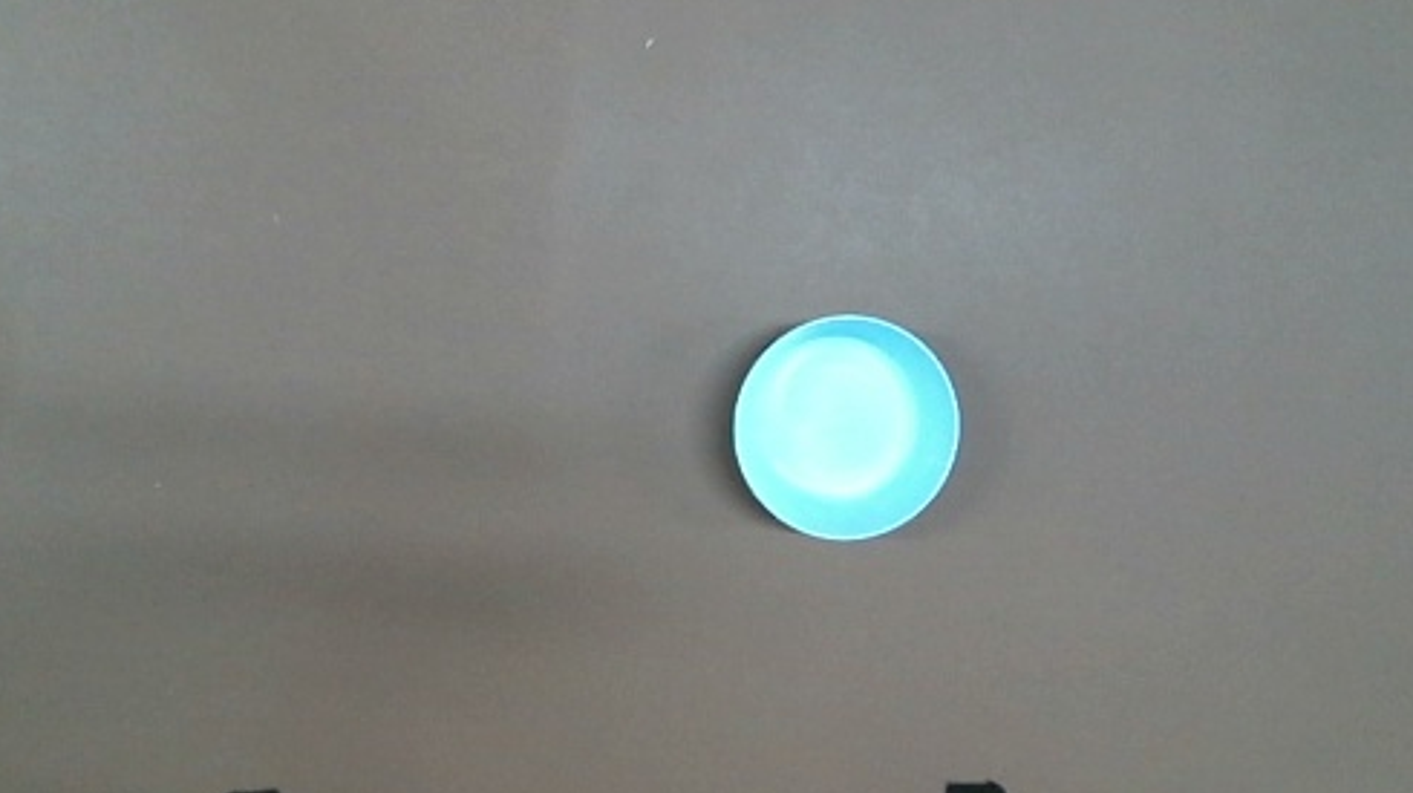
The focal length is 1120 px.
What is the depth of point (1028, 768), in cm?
65.8
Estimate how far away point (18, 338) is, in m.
0.62
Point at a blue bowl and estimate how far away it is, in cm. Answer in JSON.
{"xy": [846, 408], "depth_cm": 62.9}
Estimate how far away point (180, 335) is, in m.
0.62
